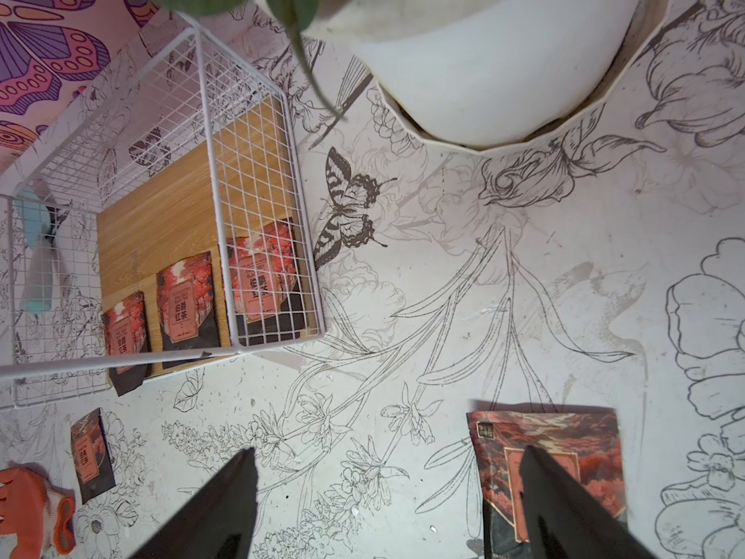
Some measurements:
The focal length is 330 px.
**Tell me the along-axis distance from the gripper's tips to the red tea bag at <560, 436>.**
Roughly 2.5 inches.

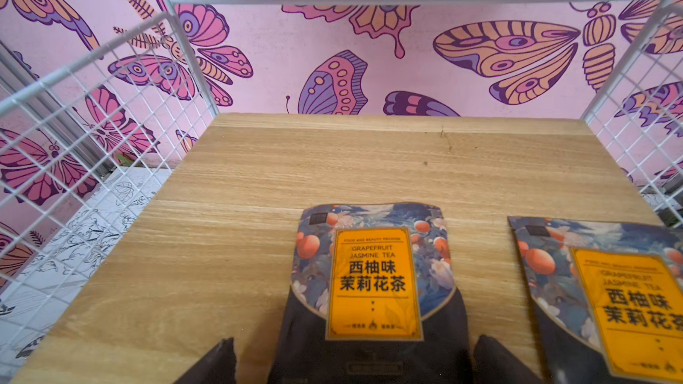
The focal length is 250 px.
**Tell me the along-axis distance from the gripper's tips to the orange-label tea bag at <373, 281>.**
Roughly 1.0 inches.

